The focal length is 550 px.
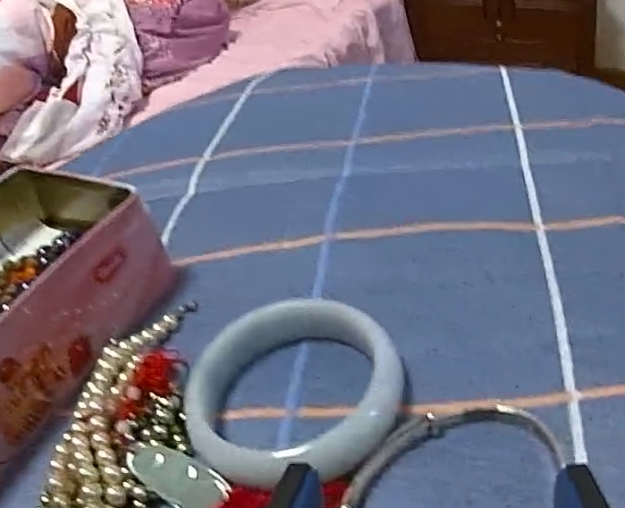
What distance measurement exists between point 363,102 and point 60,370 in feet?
0.801

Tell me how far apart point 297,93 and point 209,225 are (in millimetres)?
148

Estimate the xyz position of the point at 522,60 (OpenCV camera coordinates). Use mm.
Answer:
(559, -564, 1402)

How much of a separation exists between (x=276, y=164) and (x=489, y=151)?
117 millimetres

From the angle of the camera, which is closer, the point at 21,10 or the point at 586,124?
the point at 586,124

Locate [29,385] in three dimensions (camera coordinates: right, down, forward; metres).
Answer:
(-0.116, 0.047, 0.195)

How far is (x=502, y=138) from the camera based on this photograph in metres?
0.282

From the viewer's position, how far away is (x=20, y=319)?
0.190 m

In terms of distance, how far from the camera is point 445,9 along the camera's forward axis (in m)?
1.416

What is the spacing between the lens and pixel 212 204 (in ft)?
0.965

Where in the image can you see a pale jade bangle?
(295,393)

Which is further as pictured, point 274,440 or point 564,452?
point 274,440

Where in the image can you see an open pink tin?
[24,371]

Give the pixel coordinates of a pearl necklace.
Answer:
[106,450]

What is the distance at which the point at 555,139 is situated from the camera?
0.884 feet

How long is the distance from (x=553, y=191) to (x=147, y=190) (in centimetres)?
22.9

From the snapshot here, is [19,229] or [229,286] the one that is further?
[19,229]

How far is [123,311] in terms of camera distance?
0.231m

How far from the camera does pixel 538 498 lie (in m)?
0.131

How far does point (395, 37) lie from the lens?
1388mm
